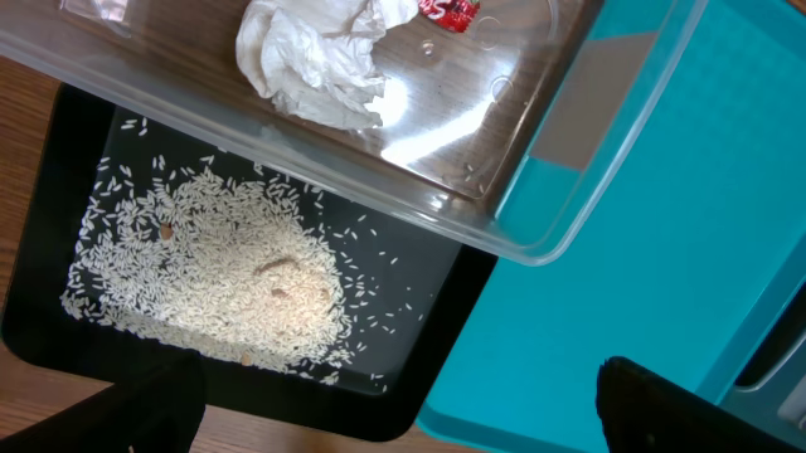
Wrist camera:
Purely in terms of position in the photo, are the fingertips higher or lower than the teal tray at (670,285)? lower
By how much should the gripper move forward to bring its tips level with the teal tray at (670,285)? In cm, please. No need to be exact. 23 centimeters
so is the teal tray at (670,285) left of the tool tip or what no
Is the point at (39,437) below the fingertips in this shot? yes
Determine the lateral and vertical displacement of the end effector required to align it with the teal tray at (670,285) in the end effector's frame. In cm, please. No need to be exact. right 24 centimeters, down 13 centimeters
